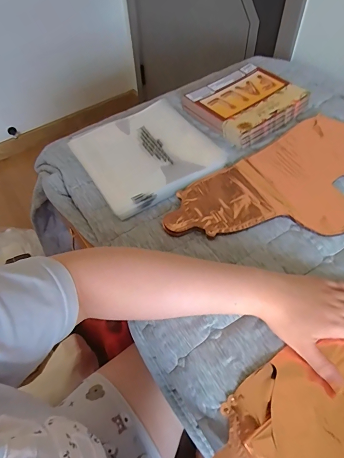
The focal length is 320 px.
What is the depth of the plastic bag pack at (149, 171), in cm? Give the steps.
Edge pixels: (104, 198), (210, 139)
Physical span ≈ 21.6 cm
Span in pixels = √((210 − 104)² + (198 − 139)²) = 121 px
Depth = focal length × physical span / span in pixels = 320 × 21.6 / 121 = 57.1 cm
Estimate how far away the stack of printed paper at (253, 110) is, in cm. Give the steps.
Edge pixels: (182, 103), (308, 92)
Physical span ≈ 25.4 cm
Span in pixels = √((308 − 182)² + (103 − 92)²) = 126 px
Depth = focal length × physical span / span in pixels = 320 × 25.4 / 126 = 64.5 cm
